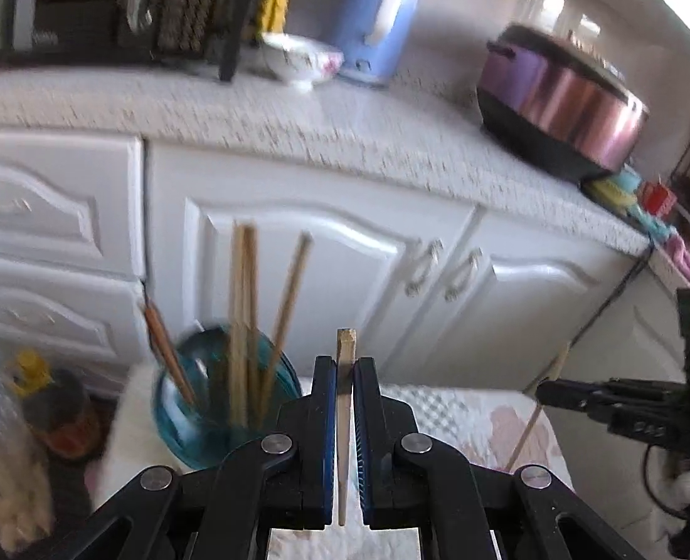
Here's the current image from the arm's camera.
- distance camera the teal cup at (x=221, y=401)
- 31.7 centimeters
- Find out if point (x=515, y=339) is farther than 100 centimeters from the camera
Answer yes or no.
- no
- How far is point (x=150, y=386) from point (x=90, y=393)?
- 50.8 centimeters
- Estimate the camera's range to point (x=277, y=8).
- 52.4 centimeters
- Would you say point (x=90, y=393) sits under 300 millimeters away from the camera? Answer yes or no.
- no
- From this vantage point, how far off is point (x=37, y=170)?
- 35.8 centimeters
